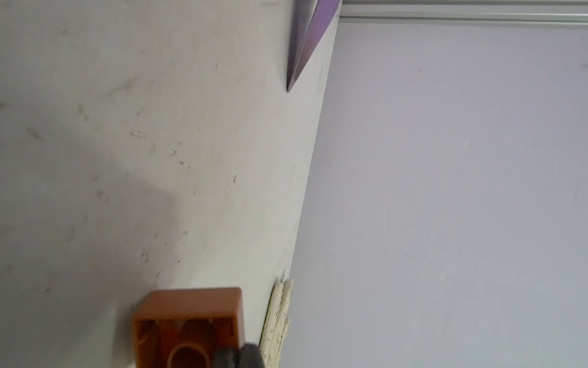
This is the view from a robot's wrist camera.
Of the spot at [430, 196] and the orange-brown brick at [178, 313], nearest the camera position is the orange-brown brick at [178, 313].
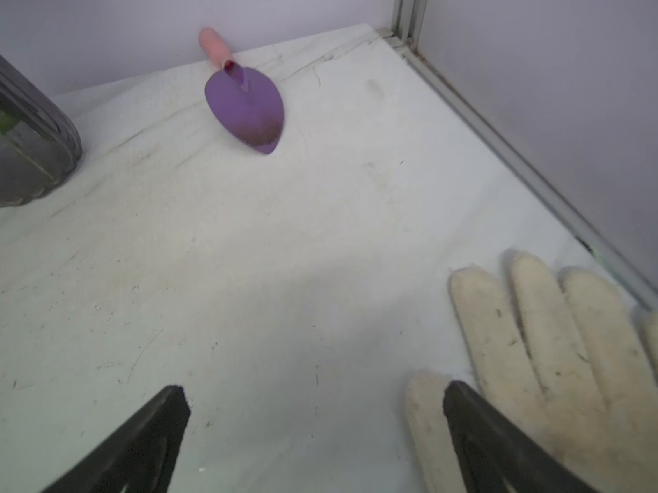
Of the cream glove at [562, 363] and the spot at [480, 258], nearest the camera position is the cream glove at [562, 363].
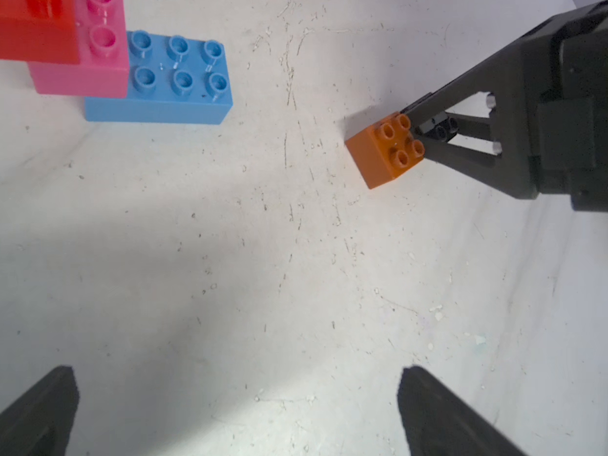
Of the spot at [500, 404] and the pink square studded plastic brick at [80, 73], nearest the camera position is the pink square studded plastic brick at [80, 73].
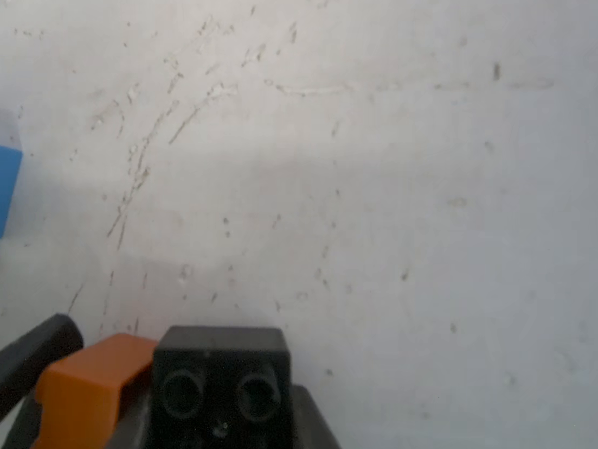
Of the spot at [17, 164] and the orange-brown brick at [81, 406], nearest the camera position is the orange-brown brick at [81, 406].
